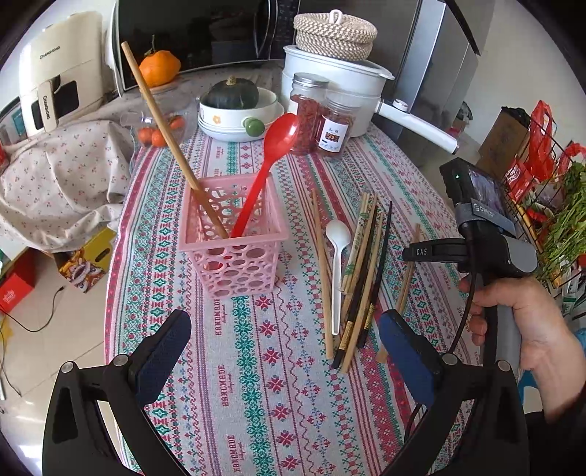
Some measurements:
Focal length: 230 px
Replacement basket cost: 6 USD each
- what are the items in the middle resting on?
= a patterned tablecloth on a table
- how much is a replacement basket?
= 6 USD
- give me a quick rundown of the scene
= A table with a colorful patterned cloth holds a pink plastic basket with a couple of utensils in it, and more sticks and a spoon lie beside it. Jars, bowls and a white pot sit at the back. Black gripper fingers show at the bottom, and a hand on the right holds another black handheld device.
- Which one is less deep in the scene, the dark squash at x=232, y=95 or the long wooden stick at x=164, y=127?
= long wooden stick
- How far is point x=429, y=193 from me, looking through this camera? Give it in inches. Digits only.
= 15
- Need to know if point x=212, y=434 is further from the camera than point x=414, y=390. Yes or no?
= Yes.
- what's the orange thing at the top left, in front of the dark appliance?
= a small pumpkin
